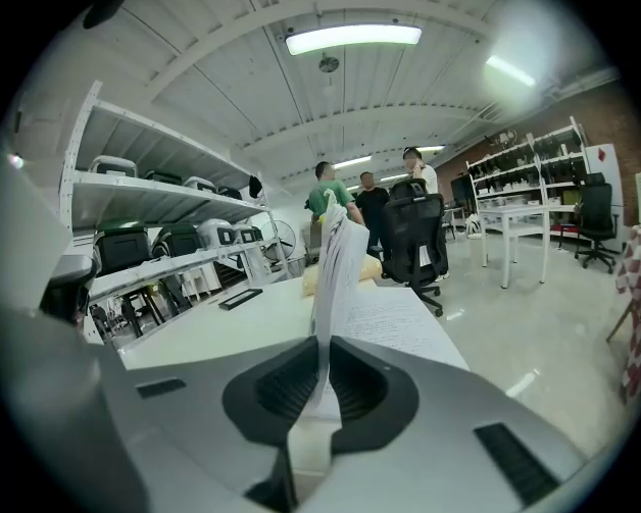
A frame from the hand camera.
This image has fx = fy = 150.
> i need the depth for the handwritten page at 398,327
194 millimetres
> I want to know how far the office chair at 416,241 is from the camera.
1032 millimetres
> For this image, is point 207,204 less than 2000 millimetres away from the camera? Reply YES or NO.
YES
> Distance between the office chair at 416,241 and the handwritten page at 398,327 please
1055 millimetres
